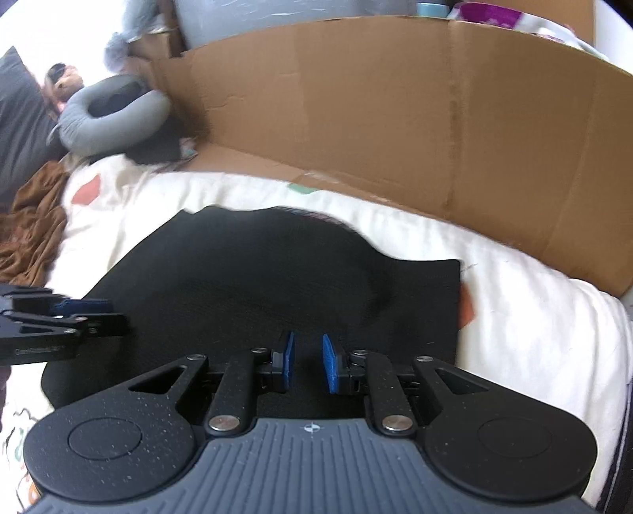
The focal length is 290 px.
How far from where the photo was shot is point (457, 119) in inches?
8.80

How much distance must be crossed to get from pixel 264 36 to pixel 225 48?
102 millimetres

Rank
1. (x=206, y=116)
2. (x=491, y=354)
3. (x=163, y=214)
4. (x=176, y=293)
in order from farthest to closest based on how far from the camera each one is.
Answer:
(x=206, y=116) > (x=163, y=214) > (x=176, y=293) > (x=491, y=354)

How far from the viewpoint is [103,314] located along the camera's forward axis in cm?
18.3

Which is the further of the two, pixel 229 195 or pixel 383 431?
pixel 229 195

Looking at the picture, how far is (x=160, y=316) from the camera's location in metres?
0.22

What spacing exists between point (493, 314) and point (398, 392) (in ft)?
0.60

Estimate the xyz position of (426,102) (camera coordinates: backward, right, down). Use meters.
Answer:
(-0.237, 0.107, -0.161)

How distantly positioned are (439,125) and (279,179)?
25.5cm

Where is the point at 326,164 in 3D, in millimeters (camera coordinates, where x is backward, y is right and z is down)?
(-396, 16, -147)

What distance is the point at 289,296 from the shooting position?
209mm

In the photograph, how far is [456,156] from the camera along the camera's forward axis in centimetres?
25.2

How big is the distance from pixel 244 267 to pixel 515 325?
222 millimetres

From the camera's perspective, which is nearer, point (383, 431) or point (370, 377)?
point (383, 431)

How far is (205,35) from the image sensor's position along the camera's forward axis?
39.8 cm

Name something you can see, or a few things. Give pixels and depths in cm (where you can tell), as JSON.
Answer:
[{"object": "brown cloth", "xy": [36, 229]}, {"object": "grey neck pillow", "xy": [112, 118], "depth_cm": 43.1}]

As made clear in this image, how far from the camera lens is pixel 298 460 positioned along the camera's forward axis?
0.151 feet

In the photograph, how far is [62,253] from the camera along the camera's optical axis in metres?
0.36
